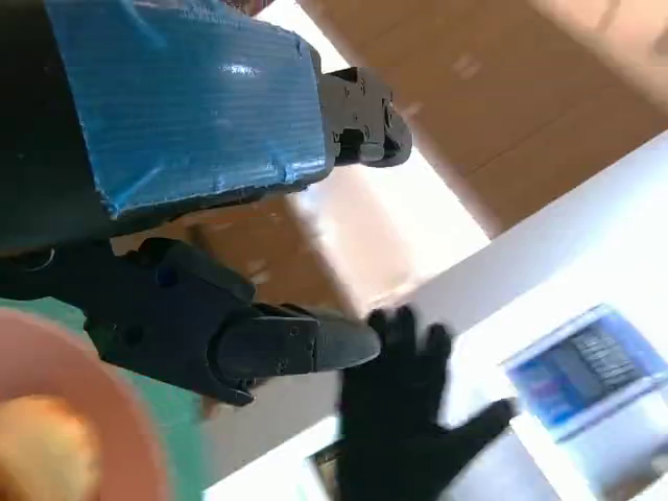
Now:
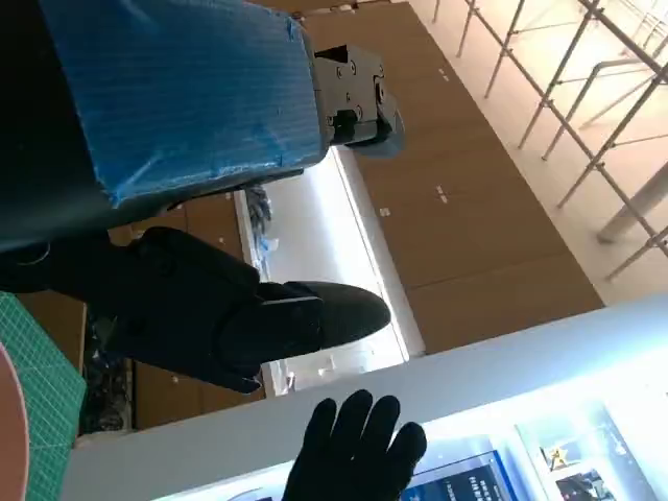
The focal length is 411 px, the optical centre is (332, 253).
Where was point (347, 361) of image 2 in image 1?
[424, 269]
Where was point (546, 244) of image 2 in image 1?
[600, 74]
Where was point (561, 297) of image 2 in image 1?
[632, 126]
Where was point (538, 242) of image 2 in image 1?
[589, 76]
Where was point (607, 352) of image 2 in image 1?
out of view
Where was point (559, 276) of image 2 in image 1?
[625, 103]
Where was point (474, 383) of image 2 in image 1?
[558, 245]
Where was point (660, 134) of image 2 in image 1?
out of view
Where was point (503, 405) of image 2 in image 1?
[596, 256]
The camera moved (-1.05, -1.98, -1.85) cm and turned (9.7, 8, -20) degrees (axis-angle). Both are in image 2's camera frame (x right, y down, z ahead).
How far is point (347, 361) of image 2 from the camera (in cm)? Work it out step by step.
Match in image 1: (424, 269)
Lens distortion: small
Without the rotation = (424, 269) rotated by (-9.7, -8, 20) degrees = (345, 359)
Disparity in x = 345 - 347 = -2 px, too small to triangulate
Depth by eye ≈ 190.0 cm
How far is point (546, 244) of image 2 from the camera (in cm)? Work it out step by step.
Match in image 1: (600, 74)
Lens distortion: small
Without the rotation = (600, 74) rotated by (-9.7, -8, 20) degrees = (545, 241)
Disparity in y = 241 - 244 = -3 px, too small to triangulate
Depth by eye ≈ 189.6 cm
